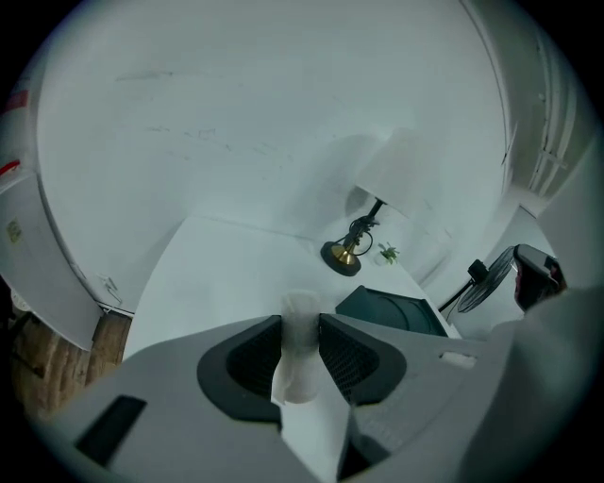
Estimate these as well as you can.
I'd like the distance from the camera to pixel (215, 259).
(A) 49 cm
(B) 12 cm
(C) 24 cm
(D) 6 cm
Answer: C
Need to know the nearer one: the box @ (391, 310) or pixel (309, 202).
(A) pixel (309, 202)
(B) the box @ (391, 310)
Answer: B
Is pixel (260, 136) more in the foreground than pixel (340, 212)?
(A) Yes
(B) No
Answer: A
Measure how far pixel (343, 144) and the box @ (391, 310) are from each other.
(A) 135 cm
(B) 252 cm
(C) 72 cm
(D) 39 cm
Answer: D
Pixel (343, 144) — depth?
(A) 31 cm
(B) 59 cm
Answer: A
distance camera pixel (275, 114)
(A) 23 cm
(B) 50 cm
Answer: A
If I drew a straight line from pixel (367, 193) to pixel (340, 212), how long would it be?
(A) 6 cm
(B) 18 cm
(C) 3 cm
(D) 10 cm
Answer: D
